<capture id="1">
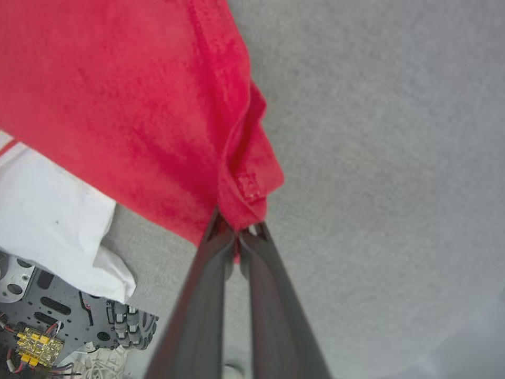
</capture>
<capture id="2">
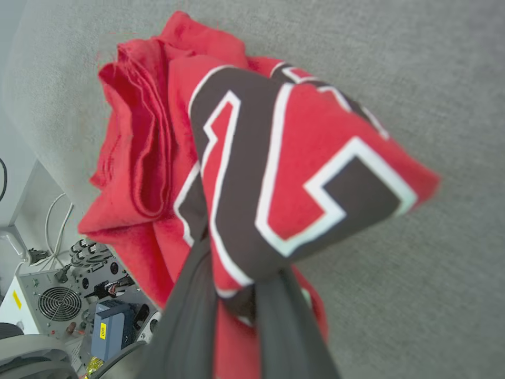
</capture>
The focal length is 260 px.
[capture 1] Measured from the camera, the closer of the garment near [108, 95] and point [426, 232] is the garment near [108, 95].
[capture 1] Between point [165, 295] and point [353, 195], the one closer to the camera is point [353, 195].
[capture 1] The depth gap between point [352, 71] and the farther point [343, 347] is 79 mm.
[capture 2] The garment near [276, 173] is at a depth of 63 mm.
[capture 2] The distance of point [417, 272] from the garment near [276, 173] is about 112 mm.
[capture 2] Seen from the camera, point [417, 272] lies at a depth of 132 mm.
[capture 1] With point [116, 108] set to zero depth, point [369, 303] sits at 65 mm.
